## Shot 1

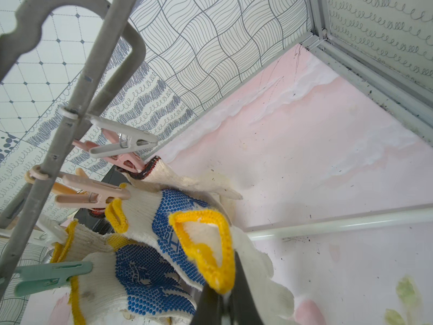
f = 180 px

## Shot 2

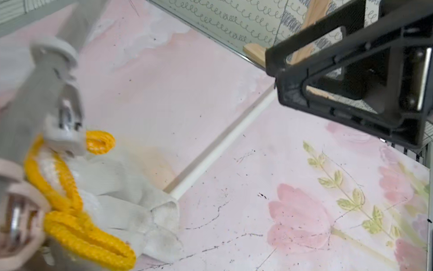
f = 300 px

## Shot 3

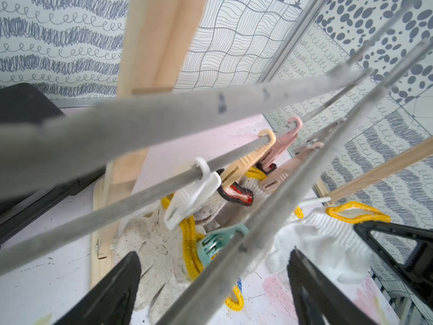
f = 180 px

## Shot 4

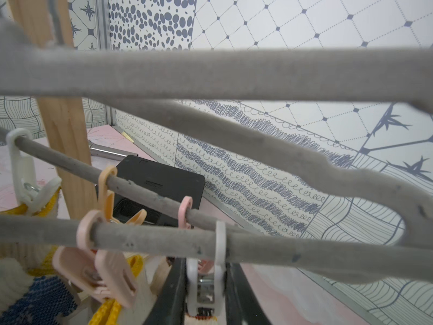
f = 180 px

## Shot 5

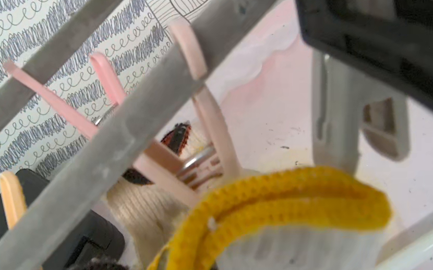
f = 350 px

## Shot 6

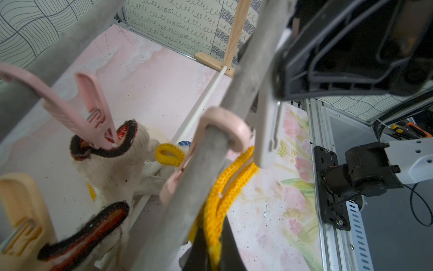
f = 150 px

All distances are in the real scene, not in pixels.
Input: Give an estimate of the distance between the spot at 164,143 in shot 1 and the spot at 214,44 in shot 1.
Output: about 314 mm
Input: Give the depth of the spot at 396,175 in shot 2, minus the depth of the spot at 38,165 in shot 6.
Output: 225 mm
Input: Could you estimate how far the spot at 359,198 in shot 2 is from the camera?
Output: about 445 mm
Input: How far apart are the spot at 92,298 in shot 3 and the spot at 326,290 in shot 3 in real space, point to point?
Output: about 85 mm
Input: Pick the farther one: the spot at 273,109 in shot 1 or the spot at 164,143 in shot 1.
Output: the spot at 164,143 in shot 1
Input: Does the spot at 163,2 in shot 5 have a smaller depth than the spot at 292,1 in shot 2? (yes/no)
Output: yes
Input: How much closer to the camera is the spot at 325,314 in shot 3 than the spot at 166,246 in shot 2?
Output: 267 mm
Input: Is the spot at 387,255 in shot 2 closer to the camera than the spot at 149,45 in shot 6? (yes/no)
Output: yes
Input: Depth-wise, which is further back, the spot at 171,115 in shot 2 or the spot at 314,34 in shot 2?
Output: the spot at 171,115 in shot 2
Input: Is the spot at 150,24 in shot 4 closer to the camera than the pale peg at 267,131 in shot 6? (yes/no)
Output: no
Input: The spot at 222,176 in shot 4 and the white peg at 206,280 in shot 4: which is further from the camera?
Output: the spot at 222,176 in shot 4
